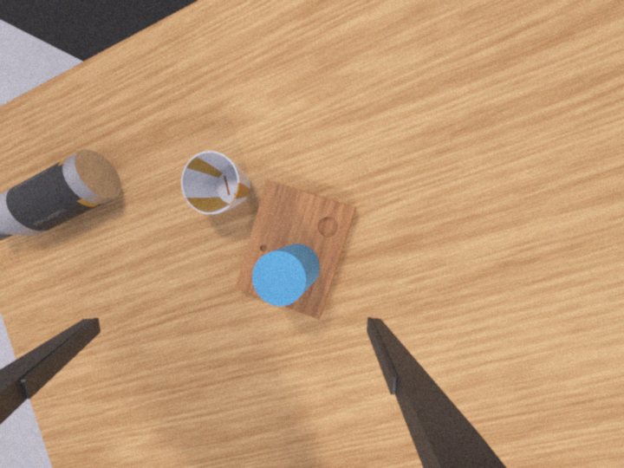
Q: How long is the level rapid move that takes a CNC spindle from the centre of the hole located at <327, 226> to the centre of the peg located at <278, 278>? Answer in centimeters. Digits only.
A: 4.7
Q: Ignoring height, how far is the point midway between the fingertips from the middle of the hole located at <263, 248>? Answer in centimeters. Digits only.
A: 5.8
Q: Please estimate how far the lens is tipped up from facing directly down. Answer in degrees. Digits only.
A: 12
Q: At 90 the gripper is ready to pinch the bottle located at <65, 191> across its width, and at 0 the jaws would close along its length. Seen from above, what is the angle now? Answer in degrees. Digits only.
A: 23
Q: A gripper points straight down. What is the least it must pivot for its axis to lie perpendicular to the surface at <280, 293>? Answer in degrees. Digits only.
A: 0
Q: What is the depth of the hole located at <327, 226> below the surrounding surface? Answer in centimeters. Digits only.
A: 0.4
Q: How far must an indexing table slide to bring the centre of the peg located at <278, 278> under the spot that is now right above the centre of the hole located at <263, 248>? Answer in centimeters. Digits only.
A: 3.8
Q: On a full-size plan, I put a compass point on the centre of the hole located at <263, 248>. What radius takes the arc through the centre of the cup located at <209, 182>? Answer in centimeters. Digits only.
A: 7.1
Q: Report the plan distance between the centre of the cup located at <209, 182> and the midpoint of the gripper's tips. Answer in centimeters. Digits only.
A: 11.6
